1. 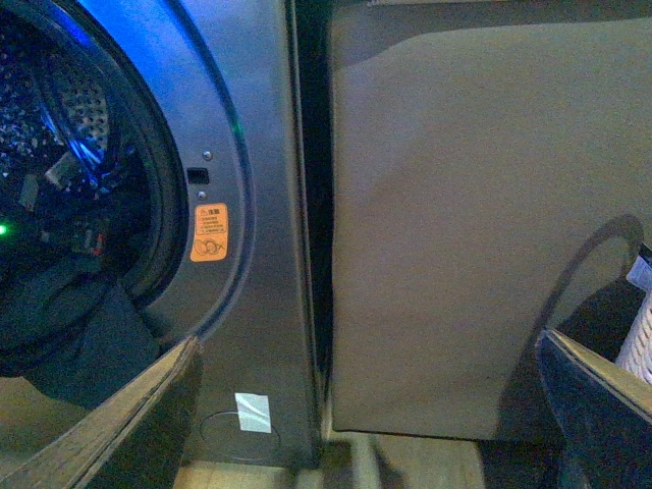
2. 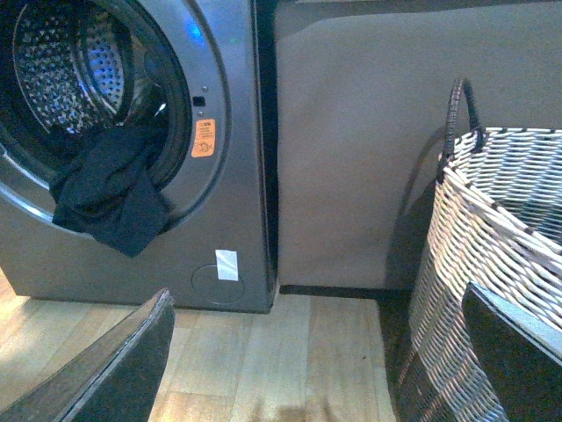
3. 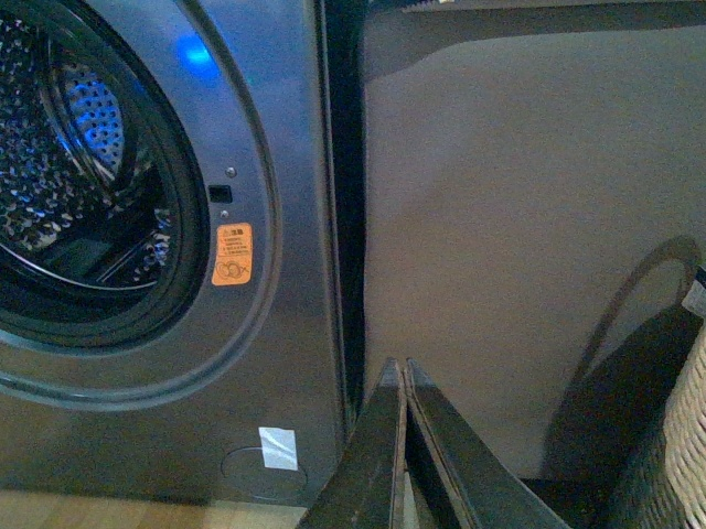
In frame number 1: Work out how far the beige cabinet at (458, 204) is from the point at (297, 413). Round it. Roughly 31 cm.
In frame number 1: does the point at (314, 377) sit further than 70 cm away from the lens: No.
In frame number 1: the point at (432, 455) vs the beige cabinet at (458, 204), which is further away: The point at (432, 455).
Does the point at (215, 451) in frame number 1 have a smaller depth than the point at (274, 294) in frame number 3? No.
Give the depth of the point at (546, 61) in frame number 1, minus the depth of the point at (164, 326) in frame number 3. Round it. -15 cm.
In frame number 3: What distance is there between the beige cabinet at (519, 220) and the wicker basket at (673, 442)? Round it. Roughly 20 cm.
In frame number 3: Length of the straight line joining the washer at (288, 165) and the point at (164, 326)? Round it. Roughly 22 cm.
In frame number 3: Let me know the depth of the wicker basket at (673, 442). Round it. Roughly 32 cm.
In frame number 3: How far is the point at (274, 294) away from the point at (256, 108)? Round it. Roughly 16 cm.
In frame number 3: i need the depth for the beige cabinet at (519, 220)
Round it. Roughly 34 cm.
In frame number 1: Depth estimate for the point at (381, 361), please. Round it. Roughly 47 cm.
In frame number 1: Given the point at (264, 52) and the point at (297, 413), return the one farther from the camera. The point at (297, 413).
